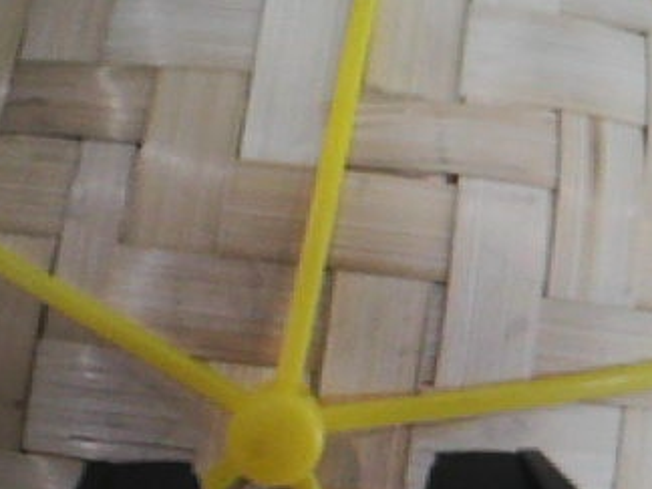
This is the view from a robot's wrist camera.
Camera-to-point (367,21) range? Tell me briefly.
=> Roughly 16.4 centimeters.
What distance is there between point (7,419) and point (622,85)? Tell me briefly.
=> Close to 11.5 centimeters.
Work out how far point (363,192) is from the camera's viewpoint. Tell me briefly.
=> 15.7 centimeters or so.
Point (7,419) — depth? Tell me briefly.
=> 15.5 centimeters or so.
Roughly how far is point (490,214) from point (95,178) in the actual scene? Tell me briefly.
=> It comes to 6.4 centimeters.
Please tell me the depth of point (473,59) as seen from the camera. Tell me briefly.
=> 16.5 centimeters.
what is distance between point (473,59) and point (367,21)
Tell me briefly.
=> Somewhere around 1.9 centimeters.
